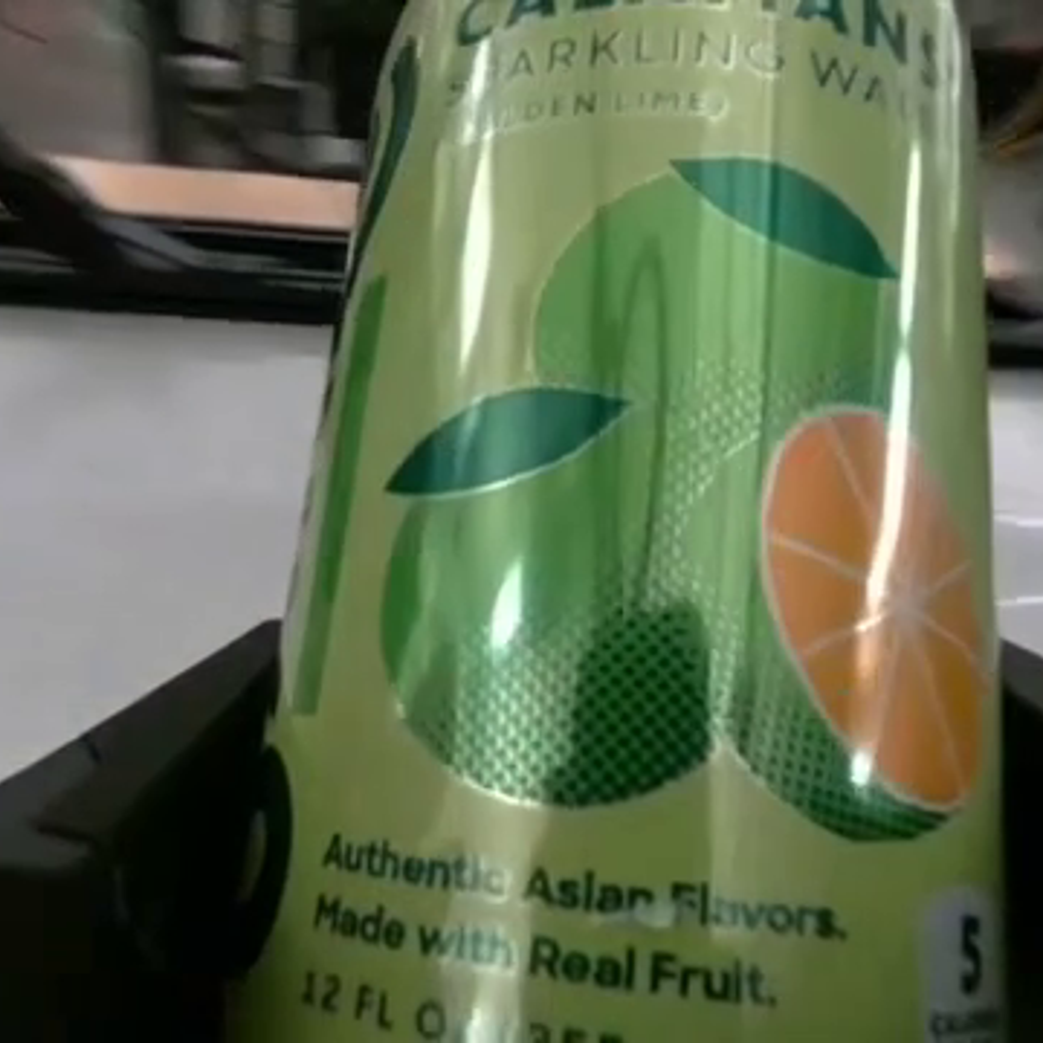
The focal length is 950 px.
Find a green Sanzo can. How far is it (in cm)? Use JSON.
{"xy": [633, 815], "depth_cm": 6.2}
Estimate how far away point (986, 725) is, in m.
0.072
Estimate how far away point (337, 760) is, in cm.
7.0
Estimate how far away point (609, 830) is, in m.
0.062
